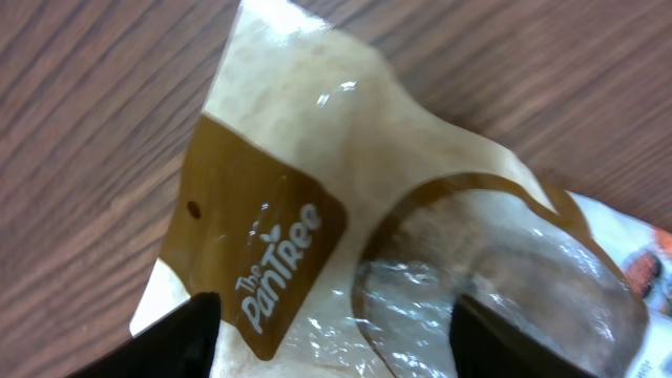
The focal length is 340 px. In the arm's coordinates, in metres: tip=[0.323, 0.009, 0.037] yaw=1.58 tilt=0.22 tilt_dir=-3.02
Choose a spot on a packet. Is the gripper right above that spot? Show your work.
Packet: at (360, 214)
Going straight down, the gripper lands at: (336, 252)
Error right in the picture ≈ 0.010 m
Error up in the picture ≈ 0.015 m
Picture right, in the arm's axes = (cos(yaw), sin(yaw)) = (cos(1.58), sin(1.58)) = (-0.009, 1.000)
Picture up, in the arm's axes = (-sin(yaw), cos(yaw)) = (-1.000, -0.009)
Move = error right · picture right + error up · picture up = 0.010 · (-0.009, 1.000) + 0.015 · (-1.000, -0.009) = (-0.015, 0.010) m
New position = tip + move = (0.323, 0.009) + (-0.015, 0.010) = (0.308, 0.019) m
Distance to move = √((-0.015)² + 0.010²) = 0.018 m
Lined up (within 0.02 m)? 0.018 < 0.02, so yes
